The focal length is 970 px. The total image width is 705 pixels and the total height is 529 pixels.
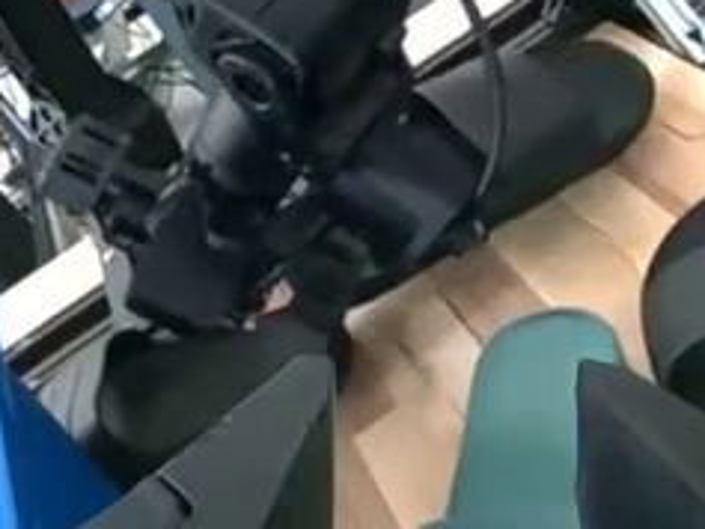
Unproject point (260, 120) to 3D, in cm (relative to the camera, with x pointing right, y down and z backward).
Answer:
(-4.0, -6.3, -41.8)

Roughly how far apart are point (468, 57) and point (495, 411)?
361mm

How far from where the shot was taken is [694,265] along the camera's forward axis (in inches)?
17.86

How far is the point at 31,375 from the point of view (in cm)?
72.8

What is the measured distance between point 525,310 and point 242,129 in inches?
8.14

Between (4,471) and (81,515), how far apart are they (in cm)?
12.6

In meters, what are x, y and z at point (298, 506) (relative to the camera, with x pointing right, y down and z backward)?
(-0.004, 0.020, -0.079)

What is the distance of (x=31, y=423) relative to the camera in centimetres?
45.1

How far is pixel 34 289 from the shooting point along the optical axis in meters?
0.814

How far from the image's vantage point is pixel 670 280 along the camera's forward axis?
45.8cm

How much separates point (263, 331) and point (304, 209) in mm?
170

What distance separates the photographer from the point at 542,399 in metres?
0.454

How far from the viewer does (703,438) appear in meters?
0.084

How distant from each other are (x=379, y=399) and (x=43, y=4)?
0.298m

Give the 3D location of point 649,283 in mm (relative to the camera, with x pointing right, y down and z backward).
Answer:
(147, 9, -473)

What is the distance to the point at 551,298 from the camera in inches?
21.41

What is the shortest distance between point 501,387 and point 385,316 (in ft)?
0.466

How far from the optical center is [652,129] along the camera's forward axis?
603 millimetres

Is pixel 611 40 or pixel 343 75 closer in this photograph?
pixel 343 75
